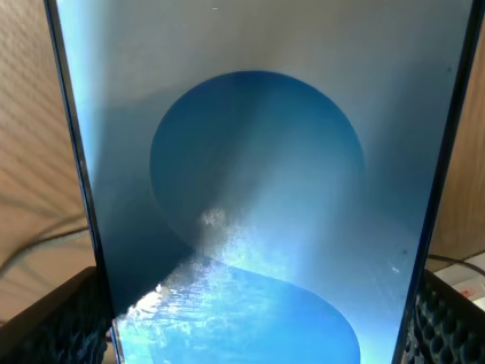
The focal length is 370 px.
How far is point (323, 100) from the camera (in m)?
0.072
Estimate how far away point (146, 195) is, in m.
0.079
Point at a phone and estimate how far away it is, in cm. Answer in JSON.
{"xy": [265, 66], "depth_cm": 6.9}
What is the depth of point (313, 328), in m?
0.093
